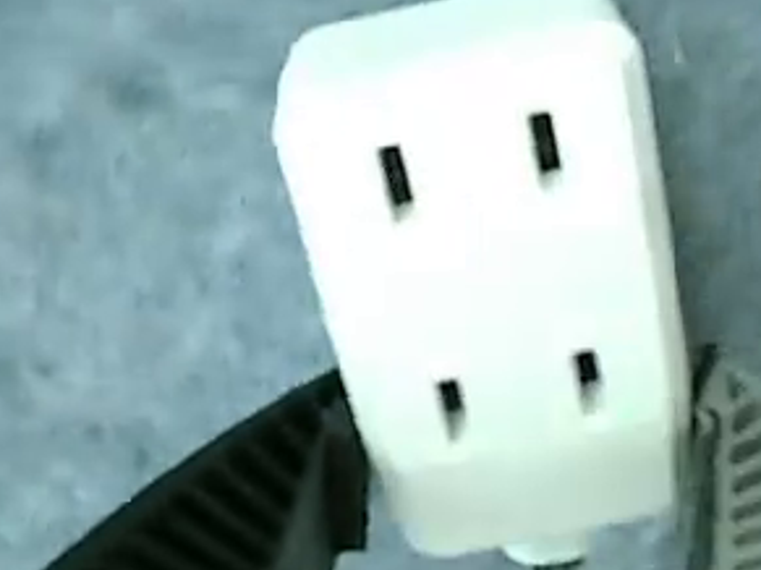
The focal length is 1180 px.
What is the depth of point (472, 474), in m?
0.11
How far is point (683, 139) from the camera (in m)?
0.11
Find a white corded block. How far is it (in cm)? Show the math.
Position in the image: (466, 137)
Edge pixels: (326, 319), (671, 241)
Apparent size = sqrt((671 - 326)**2 + (319 - 241)**2) = 354 px
Actual size ~ 3.1 cm
Distance = focal length * actual size / apparent size = 1180 * 3.1 / 354 = 10.3 cm
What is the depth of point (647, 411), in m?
0.11
